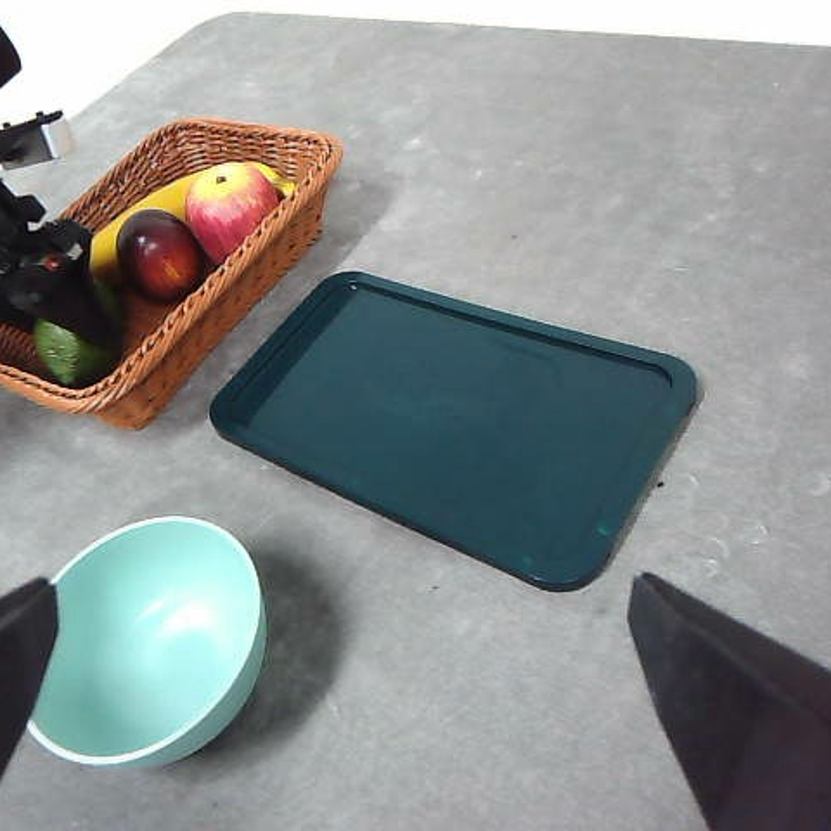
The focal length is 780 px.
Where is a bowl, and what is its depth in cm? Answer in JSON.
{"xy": [148, 641], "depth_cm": 41.0}
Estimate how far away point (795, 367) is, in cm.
43.2
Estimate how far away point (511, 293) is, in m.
0.53
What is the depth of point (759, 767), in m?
0.09
